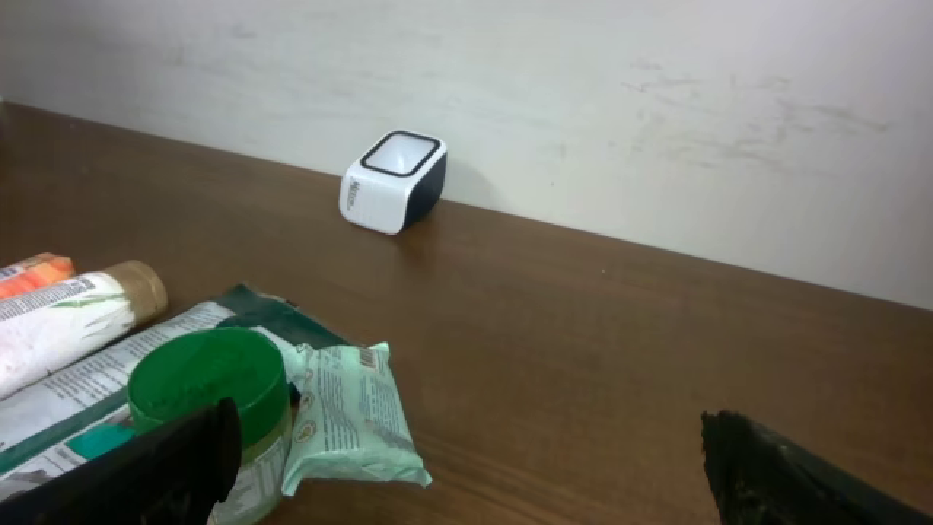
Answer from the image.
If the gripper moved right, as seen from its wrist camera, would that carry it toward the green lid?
no
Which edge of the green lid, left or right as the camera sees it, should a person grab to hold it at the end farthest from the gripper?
left
